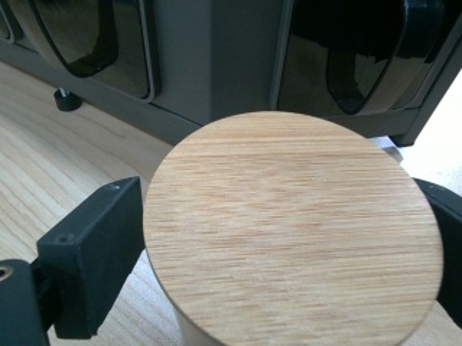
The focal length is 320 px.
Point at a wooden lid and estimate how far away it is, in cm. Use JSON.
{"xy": [293, 238], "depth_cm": 6.2}
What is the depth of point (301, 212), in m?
0.066
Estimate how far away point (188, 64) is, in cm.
15.9
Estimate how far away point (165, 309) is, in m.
0.154
